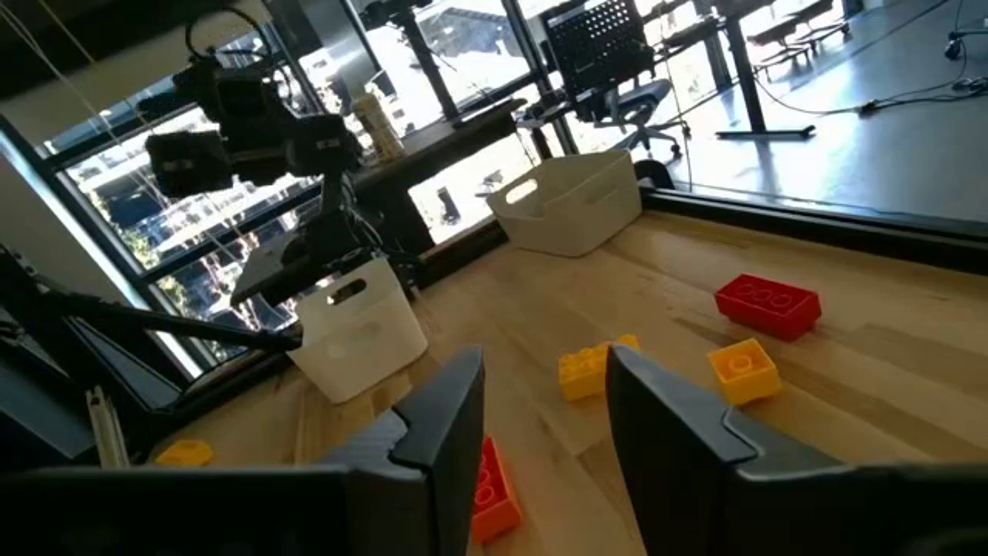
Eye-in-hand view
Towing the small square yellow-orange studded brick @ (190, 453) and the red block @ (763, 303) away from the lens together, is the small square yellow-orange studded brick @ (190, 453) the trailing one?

no

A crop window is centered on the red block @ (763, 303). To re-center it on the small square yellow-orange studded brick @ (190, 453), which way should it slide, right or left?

left

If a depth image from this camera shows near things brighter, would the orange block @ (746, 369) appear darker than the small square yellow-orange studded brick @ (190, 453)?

no

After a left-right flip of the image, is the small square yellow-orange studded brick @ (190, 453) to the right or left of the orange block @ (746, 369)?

right

